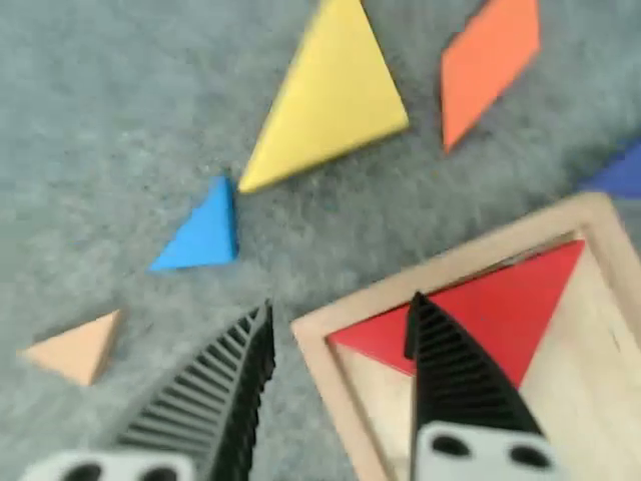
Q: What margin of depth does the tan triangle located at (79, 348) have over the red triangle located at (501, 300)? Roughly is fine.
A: 3 centimetres
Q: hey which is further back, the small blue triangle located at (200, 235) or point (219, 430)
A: the small blue triangle located at (200, 235)
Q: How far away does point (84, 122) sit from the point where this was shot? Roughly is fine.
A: 14 centimetres
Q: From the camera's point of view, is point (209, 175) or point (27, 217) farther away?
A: point (27, 217)
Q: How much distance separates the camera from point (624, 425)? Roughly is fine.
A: 15 centimetres
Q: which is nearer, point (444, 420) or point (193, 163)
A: point (444, 420)
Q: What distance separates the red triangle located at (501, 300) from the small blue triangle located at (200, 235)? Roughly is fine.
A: 9 centimetres
